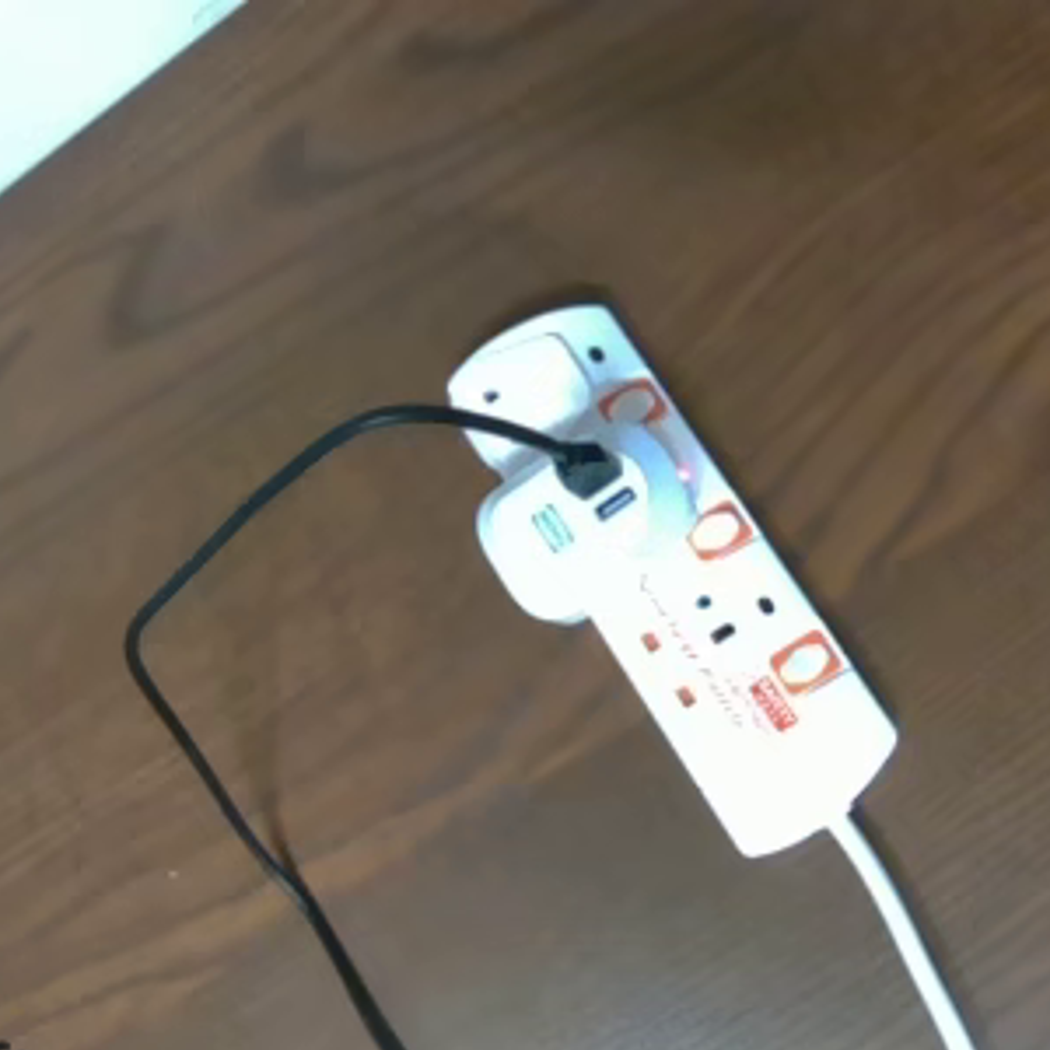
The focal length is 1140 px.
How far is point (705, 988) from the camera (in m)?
0.40
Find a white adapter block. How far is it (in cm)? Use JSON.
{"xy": [656, 565], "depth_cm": 38.3}
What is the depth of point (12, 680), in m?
0.49
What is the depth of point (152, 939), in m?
0.46
